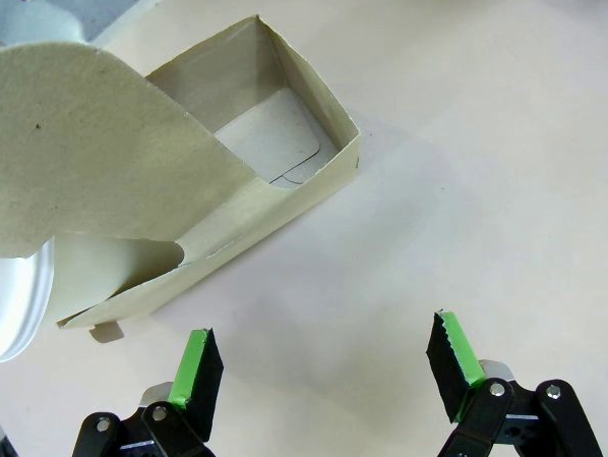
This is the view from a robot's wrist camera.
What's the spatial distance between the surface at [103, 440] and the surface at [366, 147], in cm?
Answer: 22.2 centimetres
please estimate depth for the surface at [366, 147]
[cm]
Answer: 24.3 centimetres
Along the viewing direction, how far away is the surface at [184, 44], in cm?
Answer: 27.0 centimetres
